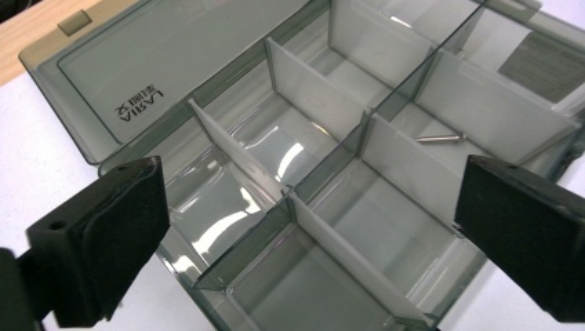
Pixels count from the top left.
Operator: Determine the distance from the dividers at (324,104) to the small metal pin at (440,139). (Unit: centimeters)
Robot: 6.7cm.
Operator: What distance separates the small metal pin at (440,139) from the camera (centimeters)?
Robot: 16.0cm.
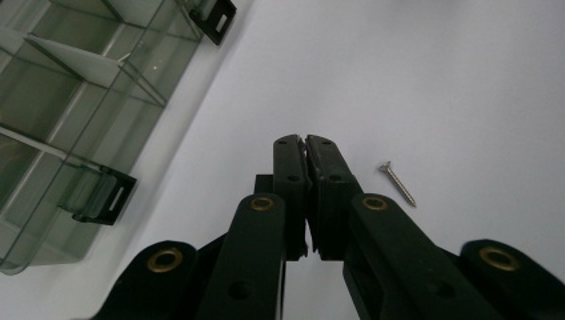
Operator: Determine the distance from the loose screw at (399,182) to the spot at pixel (347,110). (Unit: centimeters)
Robot: 4.7cm.
Operator: What distance separates the spot at pixel (440,191) from the camera (centimeters)?
Robot: 13.8cm.
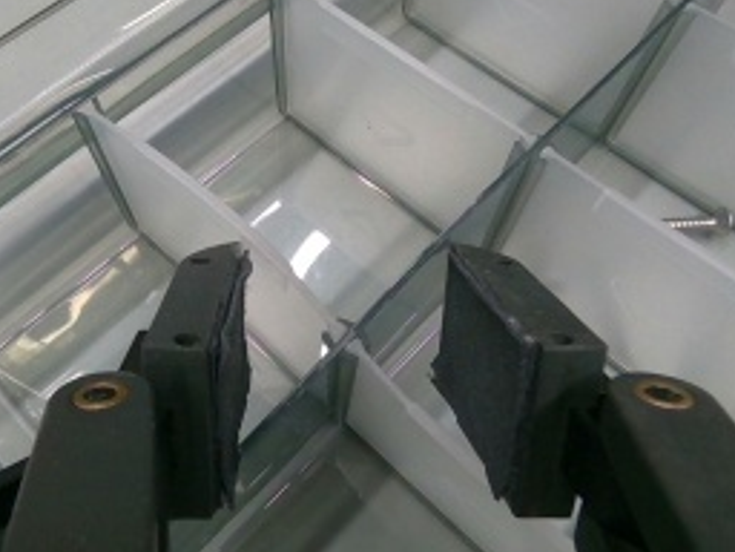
Operator: Determine the distance from the spot at pixel (328,93) to the divider at (443,441). (Unit: centimeters)
Robot: 8.3cm.
Operator: What distance separates the spot at pixel (81,58) from the camera (centimeters)?
Robot: 16.3cm.
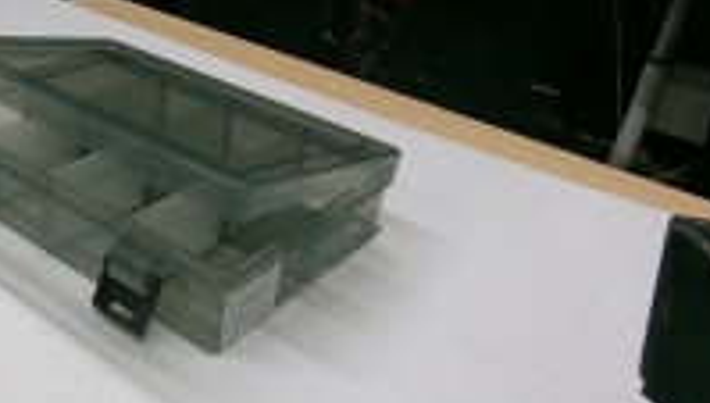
Operator: Determine the distance from the spot at pixel (287,401) to the spot at pixel (255,105). (Unit: centimeters)
Robot: 17.4cm.
Operator: What distance separates the spot at pixel (287,401) from the camera (centimeters)?
Robot: 28.2cm.
